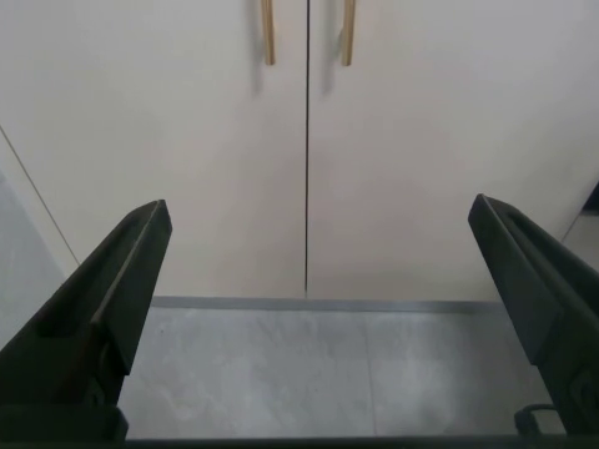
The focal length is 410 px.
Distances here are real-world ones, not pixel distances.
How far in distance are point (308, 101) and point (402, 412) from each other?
22.59 inches

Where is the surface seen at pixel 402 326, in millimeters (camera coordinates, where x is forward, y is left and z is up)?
(862, -218, -216)

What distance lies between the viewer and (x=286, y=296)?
2.516 ft

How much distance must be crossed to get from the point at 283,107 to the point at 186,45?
4.97 inches

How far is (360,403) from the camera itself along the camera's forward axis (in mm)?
743

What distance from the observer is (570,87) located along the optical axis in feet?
1.52

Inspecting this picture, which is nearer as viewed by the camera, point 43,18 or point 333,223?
point 43,18

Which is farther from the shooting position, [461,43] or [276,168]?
[276,168]

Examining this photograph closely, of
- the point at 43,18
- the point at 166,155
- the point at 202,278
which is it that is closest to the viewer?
the point at 43,18

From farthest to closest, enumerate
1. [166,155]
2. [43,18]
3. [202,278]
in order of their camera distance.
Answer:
[202,278], [166,155], [43,18]

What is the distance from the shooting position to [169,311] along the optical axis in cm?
89.2

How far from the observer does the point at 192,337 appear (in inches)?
33.33

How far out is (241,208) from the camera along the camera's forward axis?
0.60 m

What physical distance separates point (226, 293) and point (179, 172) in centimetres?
28.8

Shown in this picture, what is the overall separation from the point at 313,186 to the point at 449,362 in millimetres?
485

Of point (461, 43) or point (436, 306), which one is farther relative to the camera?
point (436, 306)

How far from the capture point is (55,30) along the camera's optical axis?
419mm

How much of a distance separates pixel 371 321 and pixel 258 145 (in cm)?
51.1

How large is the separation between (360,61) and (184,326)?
66.1 cm

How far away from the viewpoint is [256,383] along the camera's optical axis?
2.537 feet

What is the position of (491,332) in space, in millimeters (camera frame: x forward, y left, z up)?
(845, -400, -226)

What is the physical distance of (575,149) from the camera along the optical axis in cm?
52.1

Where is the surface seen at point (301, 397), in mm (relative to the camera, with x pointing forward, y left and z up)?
(755, -3, -325)
